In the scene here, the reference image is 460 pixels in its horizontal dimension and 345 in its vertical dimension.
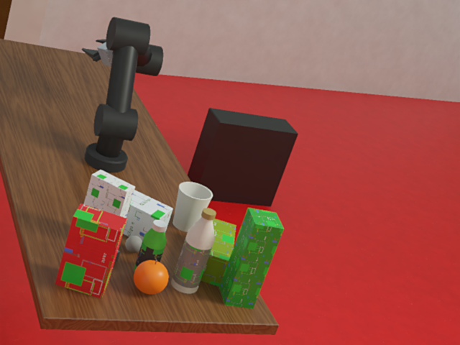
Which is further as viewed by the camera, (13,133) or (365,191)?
(365,191)

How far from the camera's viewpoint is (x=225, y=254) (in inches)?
76.91

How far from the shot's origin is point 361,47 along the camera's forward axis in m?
5.90

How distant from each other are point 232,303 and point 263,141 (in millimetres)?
1933

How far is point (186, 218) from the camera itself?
2121mm

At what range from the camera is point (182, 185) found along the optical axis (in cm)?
214.4

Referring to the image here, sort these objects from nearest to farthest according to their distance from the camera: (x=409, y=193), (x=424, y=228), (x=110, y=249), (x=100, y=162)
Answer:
(x=110, y=249)
(x=100, y=162)
(x=424, y=228)
(x=409, y=193)

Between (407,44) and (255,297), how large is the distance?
4.54 metres

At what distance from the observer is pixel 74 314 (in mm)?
1702

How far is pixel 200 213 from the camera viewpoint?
83.50 inches

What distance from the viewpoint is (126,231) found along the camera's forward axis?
6.666ft

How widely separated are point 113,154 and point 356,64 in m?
3.90

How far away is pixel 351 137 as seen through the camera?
17.055ft

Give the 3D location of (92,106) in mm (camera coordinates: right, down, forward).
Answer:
(-430, -205, 2670)

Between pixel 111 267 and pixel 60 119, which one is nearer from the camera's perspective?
pixel 111 267

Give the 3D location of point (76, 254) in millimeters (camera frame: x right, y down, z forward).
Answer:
(-312, 167, 1739)

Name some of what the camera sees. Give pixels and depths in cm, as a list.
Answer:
- box (251, 258): 185.3 cm

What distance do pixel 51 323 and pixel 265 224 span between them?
48.8 cm
